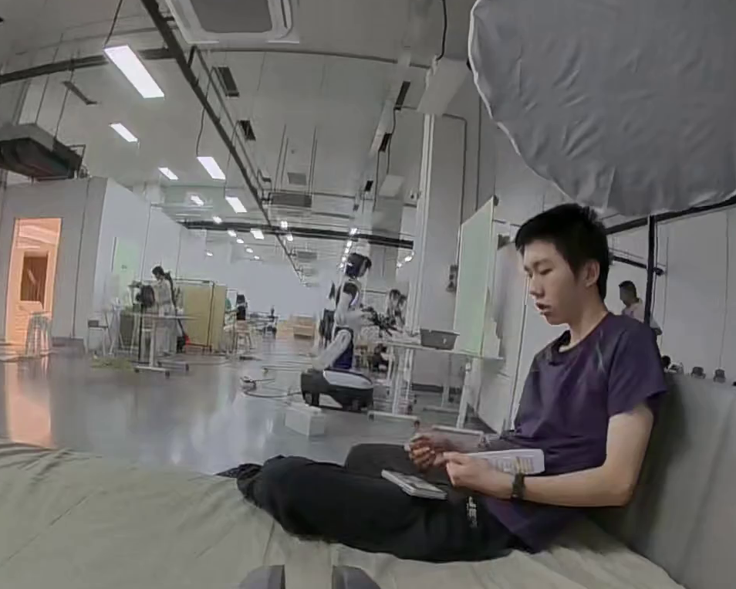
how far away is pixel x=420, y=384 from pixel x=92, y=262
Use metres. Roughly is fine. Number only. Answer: 5.4
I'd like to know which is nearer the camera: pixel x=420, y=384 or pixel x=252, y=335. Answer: pixel x=420, y=384
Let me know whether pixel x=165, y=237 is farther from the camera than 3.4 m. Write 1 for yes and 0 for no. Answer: 1
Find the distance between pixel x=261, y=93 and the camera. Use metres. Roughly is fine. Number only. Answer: 6.8
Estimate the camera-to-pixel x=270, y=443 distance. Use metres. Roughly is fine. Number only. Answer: 2.8
